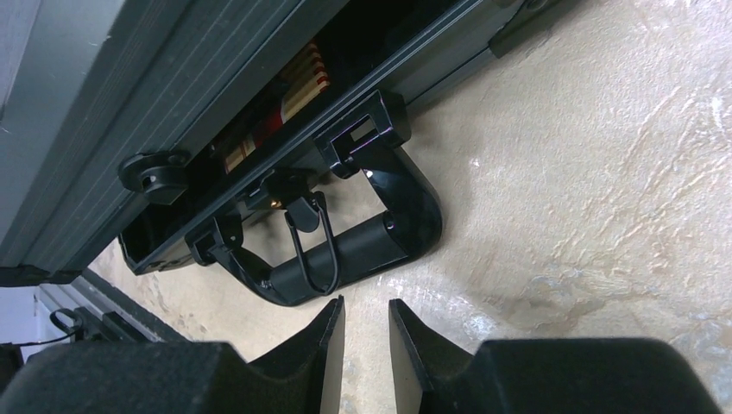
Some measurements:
When pixel (x=268, y=33) and pixel (x=666, y=33) are compared by camera distance, the farther is pixel (x=666, y=33).
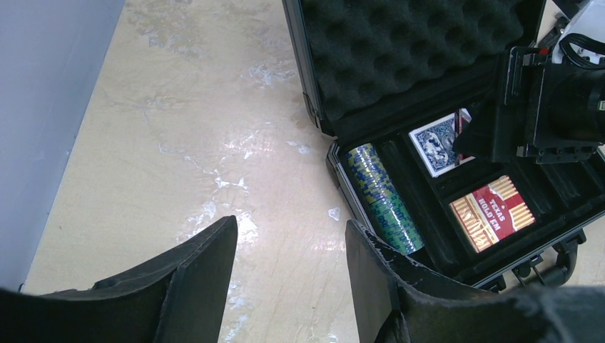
When pixel (x=252, y=42) and pixel (x=487, y=113) are compared by camera distance, the farther is pixel (x=252, y=42).
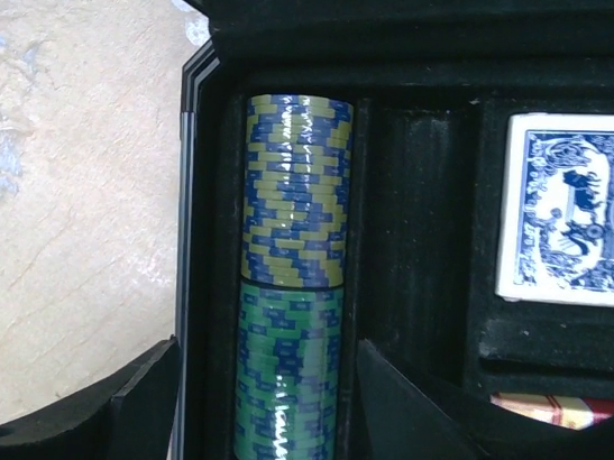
When pixel (x=69, y=134) and pixel (x=355, y=182) are compared by camera distance, the farther is pixel (x=69, y=134).
